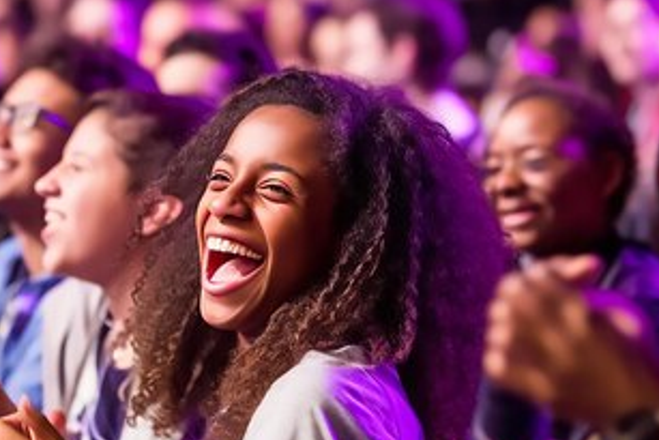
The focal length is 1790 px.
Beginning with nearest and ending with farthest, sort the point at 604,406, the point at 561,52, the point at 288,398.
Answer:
1. the point at 604,406
2. the point at 288,398
3. the point at 561,52

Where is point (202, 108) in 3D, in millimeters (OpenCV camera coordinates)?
(-238, -209, 3356)

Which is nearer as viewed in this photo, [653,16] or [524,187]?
[524,187]

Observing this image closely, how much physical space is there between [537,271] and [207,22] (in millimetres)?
4355

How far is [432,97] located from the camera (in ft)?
19.1

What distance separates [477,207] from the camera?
256cm

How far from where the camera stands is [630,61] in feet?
22.7

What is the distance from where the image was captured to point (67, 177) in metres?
3.20

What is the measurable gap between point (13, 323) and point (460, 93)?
368 cm

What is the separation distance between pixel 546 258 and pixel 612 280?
0.19 metres

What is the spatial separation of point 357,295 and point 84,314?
989 millimetres

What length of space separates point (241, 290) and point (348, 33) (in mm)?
3893

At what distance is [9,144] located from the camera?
370 centimetres

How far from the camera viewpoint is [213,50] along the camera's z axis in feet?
14.9

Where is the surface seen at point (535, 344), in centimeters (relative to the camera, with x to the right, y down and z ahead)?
(19, 11, 163)

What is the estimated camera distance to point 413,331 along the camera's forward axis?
243 centimetres

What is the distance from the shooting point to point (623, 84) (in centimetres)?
656

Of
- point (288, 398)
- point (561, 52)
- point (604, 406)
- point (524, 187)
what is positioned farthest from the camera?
point (561, 52)

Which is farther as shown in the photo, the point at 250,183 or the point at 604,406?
the point at 250,183

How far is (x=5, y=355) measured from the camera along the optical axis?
349cm

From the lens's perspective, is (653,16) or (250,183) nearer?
(250,183)

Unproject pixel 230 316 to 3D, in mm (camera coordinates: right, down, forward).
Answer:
(-134, 131, 2429)

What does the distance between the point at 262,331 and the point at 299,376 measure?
199 millimetres
